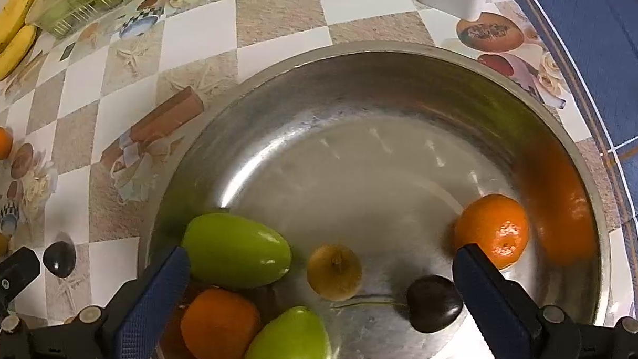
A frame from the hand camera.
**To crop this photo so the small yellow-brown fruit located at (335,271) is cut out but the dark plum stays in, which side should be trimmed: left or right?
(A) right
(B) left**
(B) left

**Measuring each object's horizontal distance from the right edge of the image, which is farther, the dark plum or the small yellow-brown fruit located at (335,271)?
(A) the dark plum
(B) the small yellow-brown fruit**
(B) the small yellow-brown fruit

